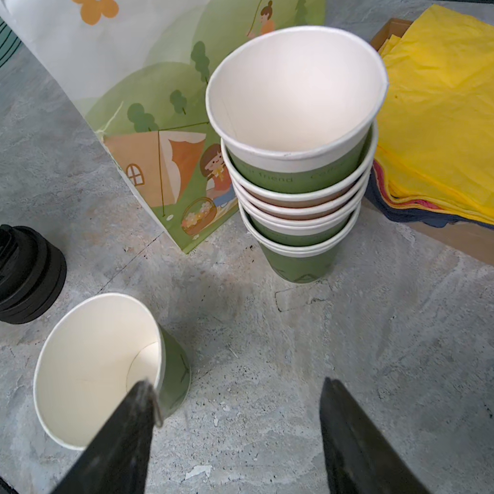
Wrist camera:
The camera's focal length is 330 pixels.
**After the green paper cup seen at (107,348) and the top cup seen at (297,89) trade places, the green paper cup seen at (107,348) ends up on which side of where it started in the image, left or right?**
right

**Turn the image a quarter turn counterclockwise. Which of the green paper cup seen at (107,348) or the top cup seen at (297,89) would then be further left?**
the top cup

